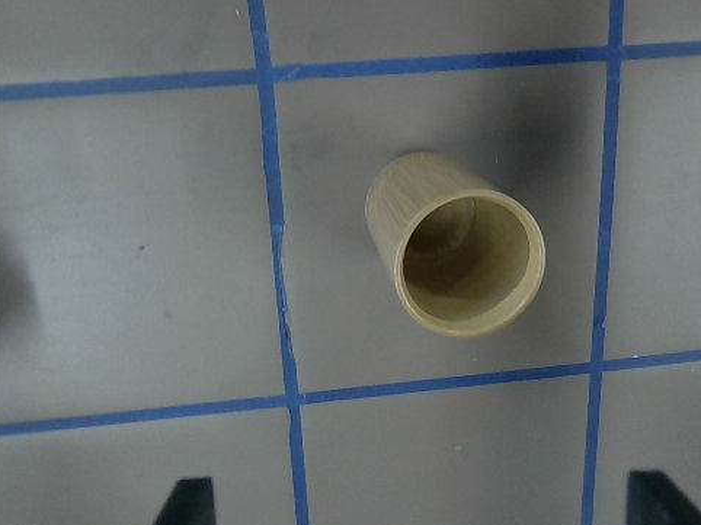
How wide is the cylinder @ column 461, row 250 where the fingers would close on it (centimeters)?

8 centimeters

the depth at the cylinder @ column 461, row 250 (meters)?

0.47 meters

